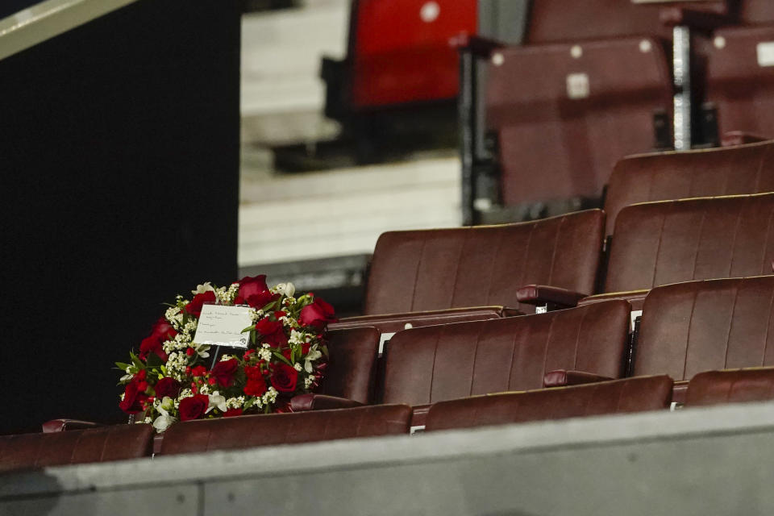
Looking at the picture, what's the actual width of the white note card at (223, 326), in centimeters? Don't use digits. Eleven centimetres
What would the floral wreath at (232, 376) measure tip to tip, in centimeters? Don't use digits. Forty-five centimetres
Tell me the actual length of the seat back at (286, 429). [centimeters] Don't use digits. Forty-five centimetres
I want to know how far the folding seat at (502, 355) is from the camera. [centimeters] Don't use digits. Four hundred forty-five centimetres
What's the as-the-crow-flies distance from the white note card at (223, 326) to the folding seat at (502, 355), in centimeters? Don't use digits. Fifty-six centimetres
